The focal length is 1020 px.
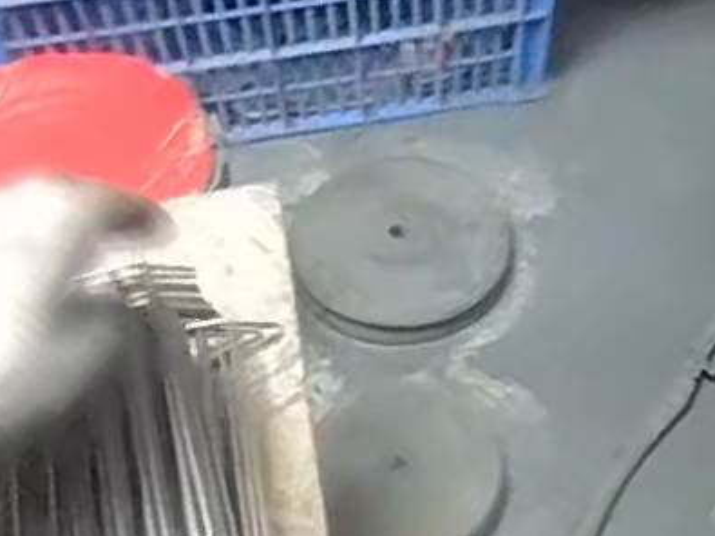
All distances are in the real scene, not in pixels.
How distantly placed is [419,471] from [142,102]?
494mm

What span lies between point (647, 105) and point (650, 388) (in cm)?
46.3

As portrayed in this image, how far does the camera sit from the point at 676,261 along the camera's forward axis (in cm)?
128.7

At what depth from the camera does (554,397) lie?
3.996 feet

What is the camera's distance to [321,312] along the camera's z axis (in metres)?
1.268

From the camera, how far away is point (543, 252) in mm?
1362

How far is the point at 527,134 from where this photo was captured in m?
1.517

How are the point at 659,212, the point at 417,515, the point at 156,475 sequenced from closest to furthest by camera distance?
the point at 156,475
the point at 417,515
the point at 659,212

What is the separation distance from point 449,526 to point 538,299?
1.229 feet

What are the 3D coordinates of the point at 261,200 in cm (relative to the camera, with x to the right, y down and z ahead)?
(-7.1, -5.0, 76.0)

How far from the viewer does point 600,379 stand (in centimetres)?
121.4

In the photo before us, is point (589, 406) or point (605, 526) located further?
point (589, 406)

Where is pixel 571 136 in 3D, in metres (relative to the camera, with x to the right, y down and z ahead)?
(0.311, -0.191, 1.490)

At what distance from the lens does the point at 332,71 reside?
1485mm

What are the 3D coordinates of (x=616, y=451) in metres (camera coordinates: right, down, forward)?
(0.292, 0.208, 1.142)

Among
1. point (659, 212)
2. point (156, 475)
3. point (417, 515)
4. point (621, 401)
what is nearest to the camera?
point (156, 475)

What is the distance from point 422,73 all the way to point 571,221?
12.77 inches

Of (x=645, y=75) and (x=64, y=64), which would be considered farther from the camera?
(x=645, y=75)

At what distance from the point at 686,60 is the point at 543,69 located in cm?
21.0

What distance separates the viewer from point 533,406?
121.5cm

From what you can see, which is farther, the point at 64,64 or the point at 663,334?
the point at 663,334

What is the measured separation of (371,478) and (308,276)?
288 mm

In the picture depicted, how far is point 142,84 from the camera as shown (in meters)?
1.097
